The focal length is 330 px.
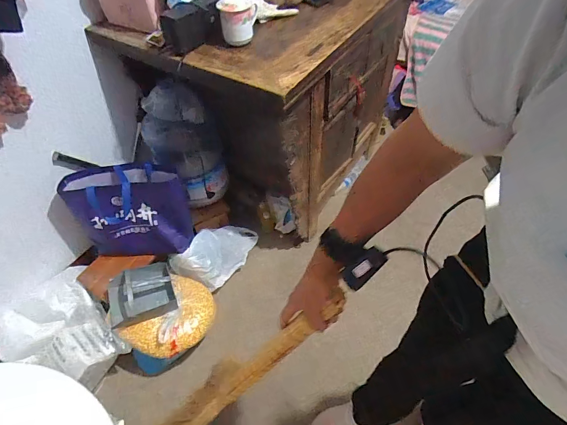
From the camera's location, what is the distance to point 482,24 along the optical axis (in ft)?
0.747

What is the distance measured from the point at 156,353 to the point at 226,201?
1.926ft

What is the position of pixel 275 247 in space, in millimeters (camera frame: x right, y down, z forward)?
(-32, 152, 1402)

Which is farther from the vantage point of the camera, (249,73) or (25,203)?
(25,203)

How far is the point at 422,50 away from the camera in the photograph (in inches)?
56.92

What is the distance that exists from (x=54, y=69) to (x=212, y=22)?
17.75 inches

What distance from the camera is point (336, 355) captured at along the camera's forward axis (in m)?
1.114

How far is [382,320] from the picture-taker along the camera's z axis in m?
1.148

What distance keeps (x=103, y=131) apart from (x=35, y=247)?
0.453m

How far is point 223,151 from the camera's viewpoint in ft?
3.906

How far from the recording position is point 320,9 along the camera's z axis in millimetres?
985

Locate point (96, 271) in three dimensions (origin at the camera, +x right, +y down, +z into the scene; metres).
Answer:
(-0.634, 0.202, 1.116)

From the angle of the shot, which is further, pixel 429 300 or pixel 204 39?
pixel 204 39

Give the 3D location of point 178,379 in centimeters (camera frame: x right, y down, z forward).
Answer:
(-35.1, 55.8, 109.7)

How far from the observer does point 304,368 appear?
1.092m

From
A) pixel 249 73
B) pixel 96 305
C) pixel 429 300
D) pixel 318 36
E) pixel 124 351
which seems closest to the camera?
pixel 429 300

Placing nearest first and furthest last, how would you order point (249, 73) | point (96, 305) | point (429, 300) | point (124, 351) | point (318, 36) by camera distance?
point (429, 300), point (249, 73), point (318, 36), point (124, 351), point (96, 305)

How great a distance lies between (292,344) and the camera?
1.862 ft

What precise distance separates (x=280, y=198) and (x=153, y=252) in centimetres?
53.8

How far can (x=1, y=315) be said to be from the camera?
3.507 feet

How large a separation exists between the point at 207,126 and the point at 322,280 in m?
0.772

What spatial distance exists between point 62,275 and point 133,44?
0.809 m

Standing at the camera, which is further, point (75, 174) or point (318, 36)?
point (75, 174)
